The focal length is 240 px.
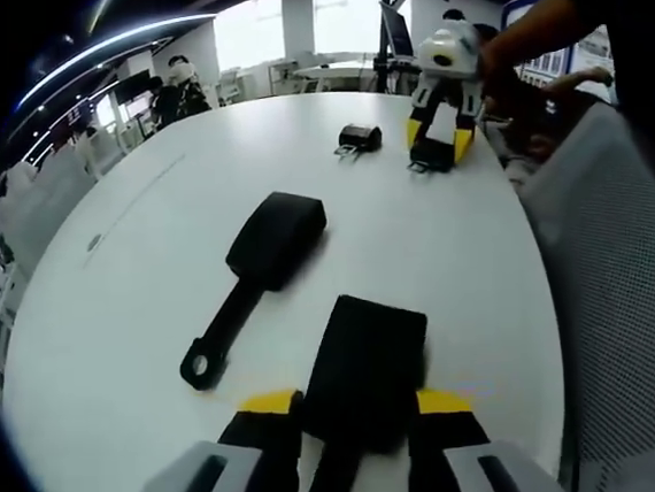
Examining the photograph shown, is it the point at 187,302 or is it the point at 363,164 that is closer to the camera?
the point at 187,302

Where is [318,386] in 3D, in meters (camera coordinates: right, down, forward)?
(-0.005, 0.061, 0.093)

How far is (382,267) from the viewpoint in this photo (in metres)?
0.177

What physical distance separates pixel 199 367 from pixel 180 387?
2.4 centimetres

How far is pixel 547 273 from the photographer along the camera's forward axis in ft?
0.545

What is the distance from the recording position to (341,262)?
0.601 ft

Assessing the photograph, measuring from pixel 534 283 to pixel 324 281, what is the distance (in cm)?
18.2

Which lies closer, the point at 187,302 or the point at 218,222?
the point at 187,302

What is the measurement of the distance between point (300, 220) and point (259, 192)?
4.21 inches

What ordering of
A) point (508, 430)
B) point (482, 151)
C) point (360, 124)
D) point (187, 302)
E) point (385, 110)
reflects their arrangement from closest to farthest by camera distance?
point (508, 430) < point (187, 302) < point (482, 151) < point (360, 124) < point (385, 110)

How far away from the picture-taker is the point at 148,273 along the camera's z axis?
19.6cm

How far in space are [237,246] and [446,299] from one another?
15.4cm

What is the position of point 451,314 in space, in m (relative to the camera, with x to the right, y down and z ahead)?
(0.084, 0.046, 0.146)

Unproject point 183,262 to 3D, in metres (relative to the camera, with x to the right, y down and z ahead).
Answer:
(-0.135, 0.012, 0.199)

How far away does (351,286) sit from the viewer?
0.168 m

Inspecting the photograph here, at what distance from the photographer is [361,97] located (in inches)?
21.78

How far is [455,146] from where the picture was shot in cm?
25.2

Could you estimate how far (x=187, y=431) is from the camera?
103 mm

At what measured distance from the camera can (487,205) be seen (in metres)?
0.221

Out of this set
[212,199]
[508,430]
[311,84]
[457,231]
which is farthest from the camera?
[311,84]

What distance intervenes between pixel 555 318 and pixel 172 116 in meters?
2.970

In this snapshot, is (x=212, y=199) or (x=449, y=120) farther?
(x=449, y=120)

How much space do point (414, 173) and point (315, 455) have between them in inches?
11.16
